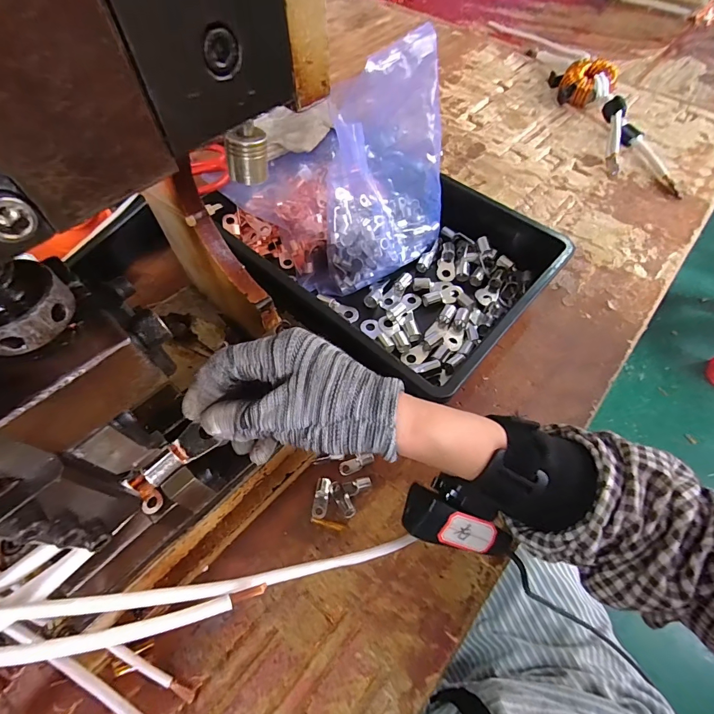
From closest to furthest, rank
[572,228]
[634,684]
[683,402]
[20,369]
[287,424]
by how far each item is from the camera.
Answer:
[20,369]
[287,424]
[634,684]
[572,228]
[683,402]

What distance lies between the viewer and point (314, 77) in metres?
0.13

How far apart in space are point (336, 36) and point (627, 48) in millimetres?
571

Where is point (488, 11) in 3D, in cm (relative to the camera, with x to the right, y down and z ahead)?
(29.2, -76.6, 86.1)

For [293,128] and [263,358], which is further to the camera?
[293,128]

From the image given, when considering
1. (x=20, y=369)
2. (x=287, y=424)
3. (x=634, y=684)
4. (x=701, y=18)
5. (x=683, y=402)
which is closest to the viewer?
(x=20, y=369)

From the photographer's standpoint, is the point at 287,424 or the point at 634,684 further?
the point at 634,684

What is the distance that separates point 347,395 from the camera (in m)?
0.21

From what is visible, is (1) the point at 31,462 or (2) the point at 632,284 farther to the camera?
(2) the point at 632,284

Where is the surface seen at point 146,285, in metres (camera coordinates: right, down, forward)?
(-0.247, -0.085, 0.457)

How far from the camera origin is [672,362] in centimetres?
119.9

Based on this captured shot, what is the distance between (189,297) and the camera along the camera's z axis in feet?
1.42

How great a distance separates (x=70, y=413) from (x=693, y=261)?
1818 mm

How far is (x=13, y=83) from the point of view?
0.257 feet

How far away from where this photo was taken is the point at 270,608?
30.1cm

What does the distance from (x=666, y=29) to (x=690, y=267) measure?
2.750 feet

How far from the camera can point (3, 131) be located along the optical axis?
82 mm

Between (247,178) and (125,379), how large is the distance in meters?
0.17

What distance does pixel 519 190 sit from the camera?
544mm

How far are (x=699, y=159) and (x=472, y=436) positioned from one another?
660 millimetres

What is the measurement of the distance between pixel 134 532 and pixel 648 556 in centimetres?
29.3

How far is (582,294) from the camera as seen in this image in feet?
1.49

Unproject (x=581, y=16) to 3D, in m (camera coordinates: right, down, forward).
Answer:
(0.477, -0.725, 0.826)
